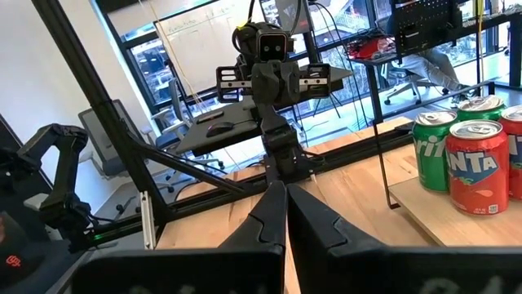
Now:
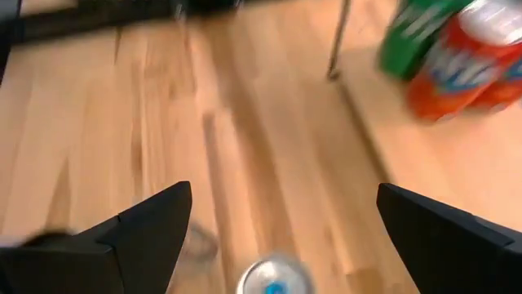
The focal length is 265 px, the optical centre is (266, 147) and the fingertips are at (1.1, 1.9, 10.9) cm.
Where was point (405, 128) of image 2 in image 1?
[462, 225]
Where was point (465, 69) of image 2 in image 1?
[470, 158]
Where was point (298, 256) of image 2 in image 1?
out of view
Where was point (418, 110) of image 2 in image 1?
[467, 208]
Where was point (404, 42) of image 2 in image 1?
[429, 161]
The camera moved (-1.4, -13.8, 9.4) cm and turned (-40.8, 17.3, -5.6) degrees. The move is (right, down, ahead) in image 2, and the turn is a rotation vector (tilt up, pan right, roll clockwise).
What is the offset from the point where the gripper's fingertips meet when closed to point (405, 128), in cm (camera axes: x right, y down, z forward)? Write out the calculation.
Match in image 1: (462, 225)
Lens distortion: small
Corrected for the turn = (462, 225) rotated by (40.8, -17.3, 5.6) degrees = (362, 42)
Parallax in y = 42 - 128 = -86 px
Pixels from centre = 42 - 147 = -105 px
Depth = (focal length × move down - pixels from centre × move ahead) / parallax = (265 × (-13.8) - (-105) × 9.4) / (-86) = (-3657 - (-987)) / (-86) = -2670 / (-86) = 31.0 cm
Right of the camera ≈ 16.5 cm
Down from the camera ≈ -2.2 cm
Offset = (right, down, depth) - fingertips = (16.5, -2.2, 31.0) - (1.1, 1.9, 10.9) = (15.4, -4.1, 20.1) cm
Between the fingers? no
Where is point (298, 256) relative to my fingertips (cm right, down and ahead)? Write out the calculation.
Match in image 1: out of view, so can't triangulate
Depth ≈ 30.2 cm
Right of the camera = (x - centre x) × depth / focal length = (298 - 266) × 30.2 / 265 = 3.6 cm
Down from the camera = (y - centre y) × depth / focal length = (256 - 147) × 30.2 / 265 = 12.4 cm
Offset = (right, down, depth) - fingertips = (3.6, 12.4, 30.2) - (1.1, 1.9, 10.9) = (2.5, 10.5, 19.3) cm
Between the fingers? no
